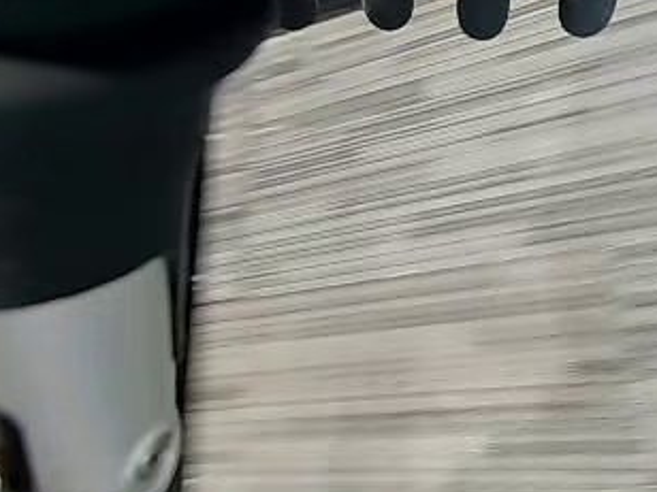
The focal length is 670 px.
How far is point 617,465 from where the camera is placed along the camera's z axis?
0.573 m

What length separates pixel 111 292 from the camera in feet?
0.247

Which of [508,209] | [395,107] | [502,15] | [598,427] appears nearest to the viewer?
[502,15]

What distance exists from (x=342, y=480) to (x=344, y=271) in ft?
0.731

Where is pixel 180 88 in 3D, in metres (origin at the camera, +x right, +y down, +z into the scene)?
(-0.015, -0.016, 0.069)

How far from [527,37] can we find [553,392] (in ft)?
1.218

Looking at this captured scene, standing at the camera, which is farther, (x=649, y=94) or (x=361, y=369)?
(x=361, y=369)

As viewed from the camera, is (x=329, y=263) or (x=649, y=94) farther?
(x=329, y=263)

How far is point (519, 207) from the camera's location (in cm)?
67.0

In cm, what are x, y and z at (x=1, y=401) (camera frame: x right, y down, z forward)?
(-3.3, 1.6, 7.8)

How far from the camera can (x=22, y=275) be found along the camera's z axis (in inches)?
2.74

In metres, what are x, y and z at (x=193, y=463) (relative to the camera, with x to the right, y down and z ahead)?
(-0.160, 0.263, 0.896)

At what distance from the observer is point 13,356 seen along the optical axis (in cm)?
7.5

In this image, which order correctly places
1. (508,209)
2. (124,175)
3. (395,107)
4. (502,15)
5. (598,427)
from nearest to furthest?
1. (124,175)
2. (502,15)
3. (598,427)
4. (508,209)
5. (395,107)

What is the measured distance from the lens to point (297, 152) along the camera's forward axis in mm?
884

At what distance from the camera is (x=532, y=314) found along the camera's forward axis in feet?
2.110

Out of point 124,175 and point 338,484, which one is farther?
point 338,484

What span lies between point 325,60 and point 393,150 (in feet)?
0.599

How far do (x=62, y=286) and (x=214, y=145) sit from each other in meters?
0.941

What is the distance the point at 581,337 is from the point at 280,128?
19.20 inches

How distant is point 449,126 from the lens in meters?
0.741

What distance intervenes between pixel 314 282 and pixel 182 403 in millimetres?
249

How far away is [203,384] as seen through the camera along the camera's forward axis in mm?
909
